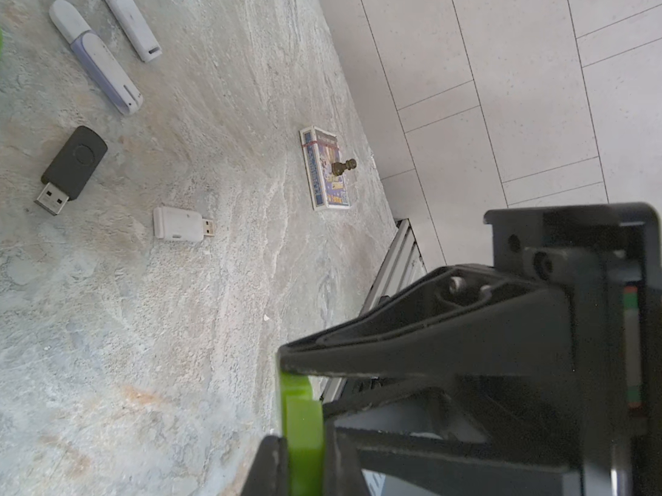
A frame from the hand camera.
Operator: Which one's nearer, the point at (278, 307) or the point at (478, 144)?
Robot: the point at (278, 307)
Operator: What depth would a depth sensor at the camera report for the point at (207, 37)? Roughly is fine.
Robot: 0.34 metres
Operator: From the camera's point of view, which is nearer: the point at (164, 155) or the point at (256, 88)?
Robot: the point at (164, 155)
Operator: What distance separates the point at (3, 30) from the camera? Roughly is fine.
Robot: 0.19 metres
